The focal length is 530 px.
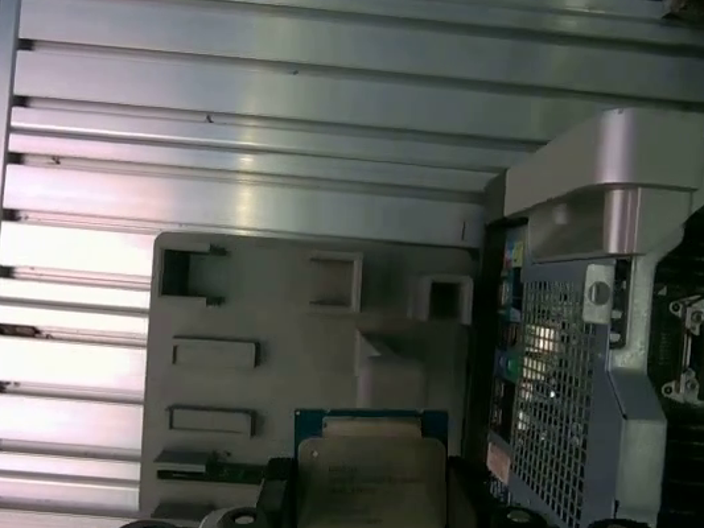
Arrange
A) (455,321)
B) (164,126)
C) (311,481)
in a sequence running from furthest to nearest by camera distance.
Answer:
(164,126) > (455,321) > (311,481)

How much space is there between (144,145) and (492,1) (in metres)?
0.26

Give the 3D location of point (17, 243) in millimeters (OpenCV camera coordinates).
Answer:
(-229, -14, 350)

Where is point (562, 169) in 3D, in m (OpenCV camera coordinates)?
(0.094, -0.042, 0.237)

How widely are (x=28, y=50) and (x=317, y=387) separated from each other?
1.005 feet

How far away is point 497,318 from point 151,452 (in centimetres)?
24.7

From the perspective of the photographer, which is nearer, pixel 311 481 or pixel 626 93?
pixel 311 481

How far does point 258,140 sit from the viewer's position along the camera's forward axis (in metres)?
0.36

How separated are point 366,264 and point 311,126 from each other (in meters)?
0.10

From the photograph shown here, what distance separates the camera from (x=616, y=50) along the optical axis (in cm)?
37.4

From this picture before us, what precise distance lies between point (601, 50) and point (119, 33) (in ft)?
1.10

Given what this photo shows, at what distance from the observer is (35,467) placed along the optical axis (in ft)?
1.14

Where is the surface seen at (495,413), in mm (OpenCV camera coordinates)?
(93, 97, 337)

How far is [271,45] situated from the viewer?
14.30 inches

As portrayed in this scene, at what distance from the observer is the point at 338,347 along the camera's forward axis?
35.3cm

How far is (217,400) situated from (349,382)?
0.293 feet

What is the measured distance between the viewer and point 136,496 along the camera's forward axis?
0.35 meters

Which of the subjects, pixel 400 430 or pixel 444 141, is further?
pixel 444 141

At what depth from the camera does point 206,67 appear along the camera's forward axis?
1.183ft

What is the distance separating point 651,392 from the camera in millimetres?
206

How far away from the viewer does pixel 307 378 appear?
1.150 feet

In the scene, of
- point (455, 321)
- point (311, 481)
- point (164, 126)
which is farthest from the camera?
point (164, 126)

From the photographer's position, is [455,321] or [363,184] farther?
[363,184]
